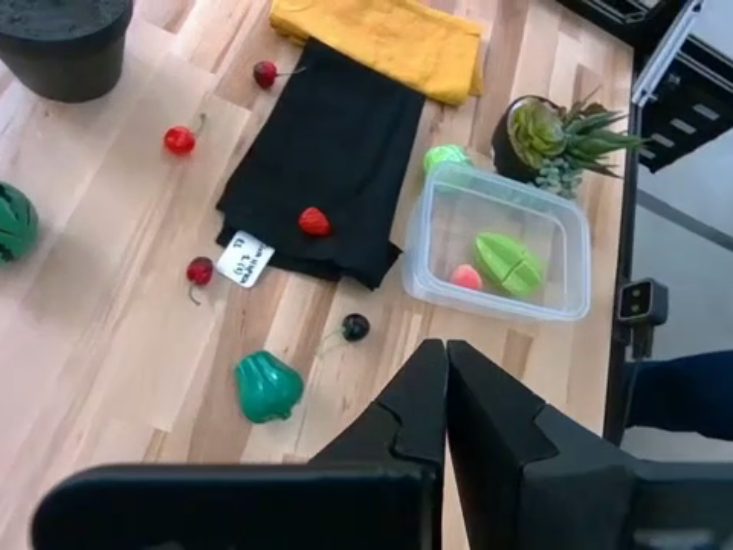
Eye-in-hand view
Q1. Compared with the black cloth at pixel (x=324, y=161), is the white tag at pixel (x=246, y=254) the object that calls for a narrower grip from the robot hand?
A. yes
B. no
A1. A. yes

Q2. Which way should the gripper drift, right or left, to bump into the white tag at pixel (x=246, y=254)?
A. left
B. right
A2. A. left

